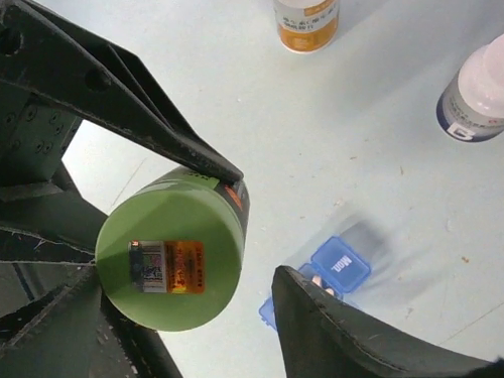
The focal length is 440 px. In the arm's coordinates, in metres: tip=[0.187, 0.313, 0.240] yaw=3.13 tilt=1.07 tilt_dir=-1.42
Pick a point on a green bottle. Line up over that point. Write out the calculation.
Green bottle: pixel (173, 232)
Going straight down, the gripper lands at: (186, 273)
Error right in the image ≈ 0.000 m
Error up in the image ≈ 0.013 m
Image right, in the arm's axes = (cos(yaw), sin(yaw)) = (cos(3.13), sin(3.13)) = (-1.000, 0.012)
Image up, in the arm's axes = (-sin(yaw), cos(yaw)) = (-0.012, -1.000)
Move = error right · image right + error up · image up = 0.000 · (-1.000, 0.012) + 0.013 · (-0.012, -1.000) = (0.000, -0.013) m
Goal = tip + move = (0.187, 0.313) + (0.000, -0.013) = (0.187, 0.300) m
Distance to move = √(0.000² + (-0.013)²) = 0.013 m
Lined up to begin with (within 0.02 m)? 0.013 < 0.02, so yes
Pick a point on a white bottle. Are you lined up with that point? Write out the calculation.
White bottle: pixel (497, 88)
Going straight down, the gripper lands at: (186, 273)
Error right in the image ≈ 0.151 m
Error up in the image ≈ 0.113 m
Image right, in the arm's axes = (cos(yaw), sin(yaw)) = (cos(3.13), sin(3.13)) = (-1.000, 0.012)
Image up, in the arm's axes = (-sin(yaw), cos(yaw)) = (-0.012, -1.000)
Move = error right · image right + error up · image up = 0.151 · (-1.000, 0.012) + 0.113 · (-0.012, -1.000) = (-0.152, -0.111) m
Goal = tip + move = (0.187, 0.313) + (-0.152, -0.111) = (0.035, 0.202) m
Distance to move = √((-0.152)² + (-0.111)²) = 0.188 m
Lined up (within 0.02 m)? 0.188 ≥ 0.02, so no
